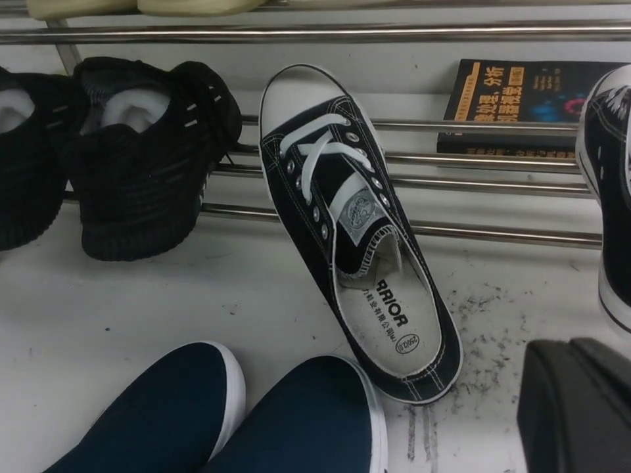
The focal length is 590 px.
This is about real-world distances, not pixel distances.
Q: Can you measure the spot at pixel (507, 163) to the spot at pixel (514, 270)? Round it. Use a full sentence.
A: The 3D distance between the spot at pixel (507, 163) and the spot at pixel (514, 270) comes to 16 cm.
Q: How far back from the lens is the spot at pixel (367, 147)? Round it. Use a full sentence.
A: The z-distance from the camera to the spot at pixel (367, 147) is 41 cm.
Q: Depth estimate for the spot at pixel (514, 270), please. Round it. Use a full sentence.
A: The distance from the camera to the spot at pixel (514, 270) is 50 cm.
